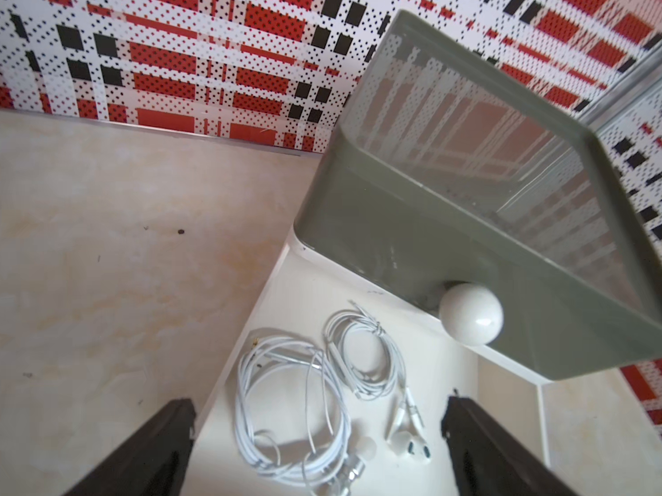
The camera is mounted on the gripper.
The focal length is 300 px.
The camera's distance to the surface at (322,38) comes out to 35.5 centimetres.
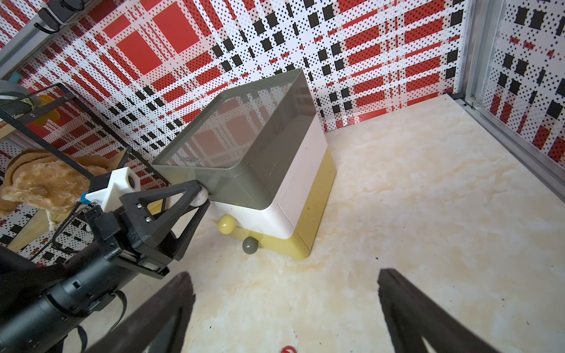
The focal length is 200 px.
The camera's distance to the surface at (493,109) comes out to 40.7 centimetres.
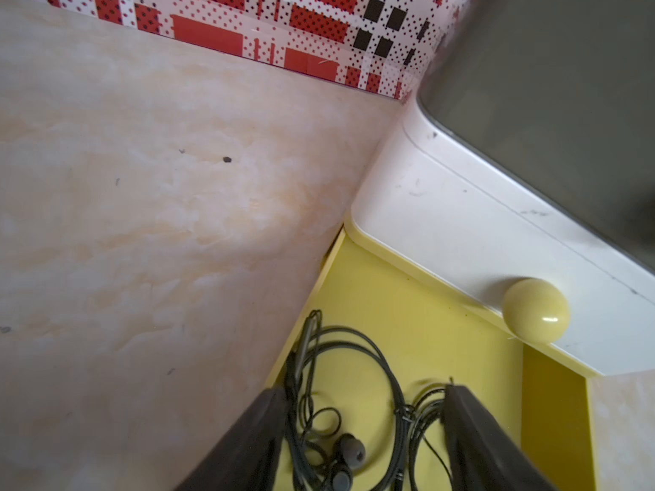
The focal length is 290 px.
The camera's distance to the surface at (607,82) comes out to 6.9 centimetres.
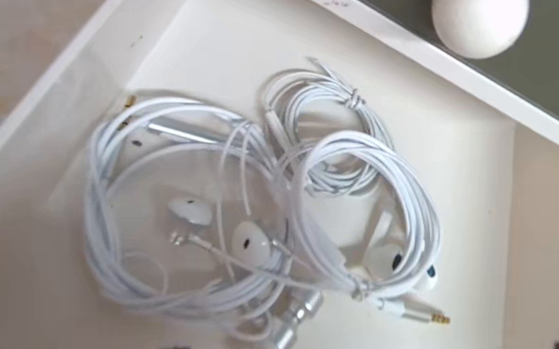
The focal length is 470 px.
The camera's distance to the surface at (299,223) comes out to 18.3 centimetres.
